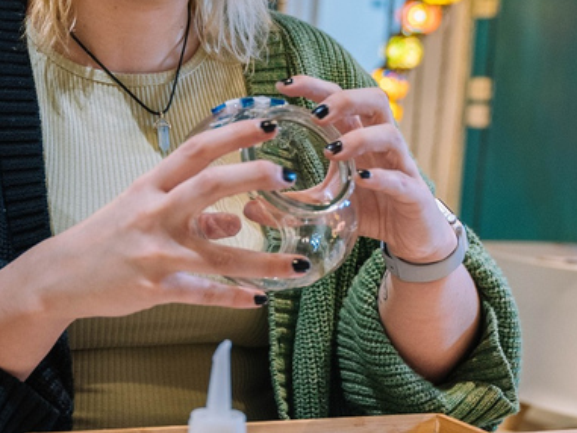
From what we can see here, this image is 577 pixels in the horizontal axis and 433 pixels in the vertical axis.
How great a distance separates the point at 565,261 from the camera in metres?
3.32

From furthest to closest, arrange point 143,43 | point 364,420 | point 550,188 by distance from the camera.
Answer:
1. point 550,188
2. point 143,43
3. point 364,420

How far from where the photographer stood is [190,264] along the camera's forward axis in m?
0.91

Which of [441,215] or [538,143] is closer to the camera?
[441,215]

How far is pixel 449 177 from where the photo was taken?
5818 millimetres

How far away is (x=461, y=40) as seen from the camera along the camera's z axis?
19.0 feet

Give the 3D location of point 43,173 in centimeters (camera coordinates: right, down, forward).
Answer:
(-29, -5, 131)

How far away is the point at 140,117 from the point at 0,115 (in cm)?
21

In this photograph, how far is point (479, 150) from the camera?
5767 millimetres

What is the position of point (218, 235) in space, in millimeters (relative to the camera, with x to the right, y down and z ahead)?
(-61, 16, 987)

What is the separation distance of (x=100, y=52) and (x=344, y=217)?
1.75 feet

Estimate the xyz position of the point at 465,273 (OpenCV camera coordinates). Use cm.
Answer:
(20, 7, 132)

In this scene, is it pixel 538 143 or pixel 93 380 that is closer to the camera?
pixel 93 380

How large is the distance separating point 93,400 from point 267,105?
461mm

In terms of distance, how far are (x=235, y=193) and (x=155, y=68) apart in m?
0.67

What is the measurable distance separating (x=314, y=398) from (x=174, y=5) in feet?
1.75

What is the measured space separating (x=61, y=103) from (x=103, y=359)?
1.08ft

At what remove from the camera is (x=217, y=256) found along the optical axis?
91 centimetres

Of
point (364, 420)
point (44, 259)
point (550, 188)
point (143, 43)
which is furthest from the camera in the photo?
point (550, 188)

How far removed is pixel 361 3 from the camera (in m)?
6.66

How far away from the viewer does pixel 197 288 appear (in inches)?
36.7

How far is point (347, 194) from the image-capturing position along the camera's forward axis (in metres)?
1.08
